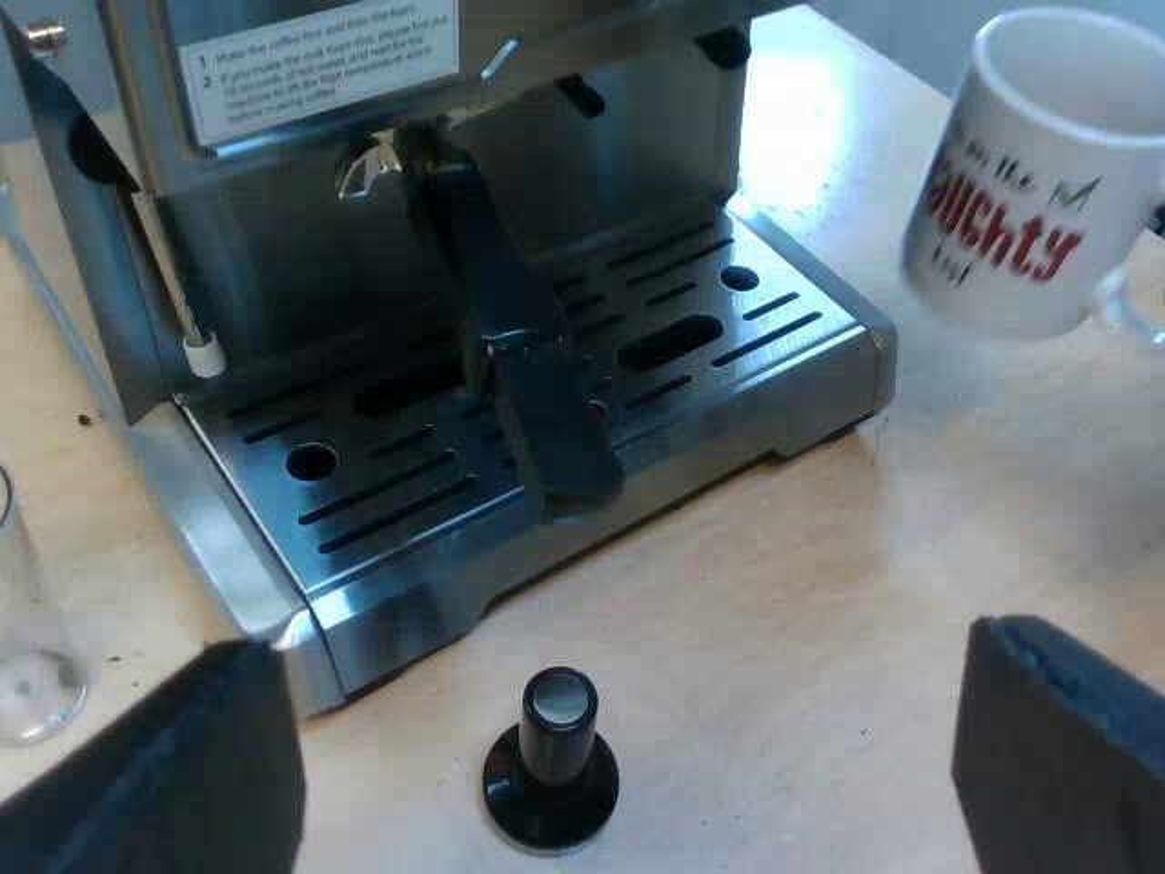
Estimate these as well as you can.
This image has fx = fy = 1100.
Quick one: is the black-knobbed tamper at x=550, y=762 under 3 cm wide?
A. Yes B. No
B
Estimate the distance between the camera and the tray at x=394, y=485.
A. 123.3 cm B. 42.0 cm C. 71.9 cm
B
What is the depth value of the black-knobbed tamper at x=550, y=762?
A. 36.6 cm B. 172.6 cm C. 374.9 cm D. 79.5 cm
A
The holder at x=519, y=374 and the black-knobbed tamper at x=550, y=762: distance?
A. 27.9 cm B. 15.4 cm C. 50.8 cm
B
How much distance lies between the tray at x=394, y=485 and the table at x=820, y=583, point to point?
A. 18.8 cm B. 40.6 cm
A
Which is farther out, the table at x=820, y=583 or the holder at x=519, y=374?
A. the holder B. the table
B
